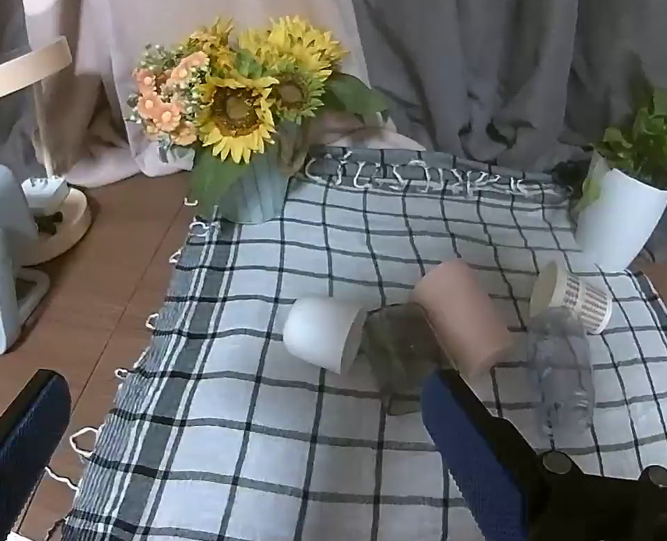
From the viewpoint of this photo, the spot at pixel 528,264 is 56.5 cm away.
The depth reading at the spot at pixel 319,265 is 53.8 cm.
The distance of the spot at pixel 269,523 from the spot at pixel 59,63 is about 54.6 cm.
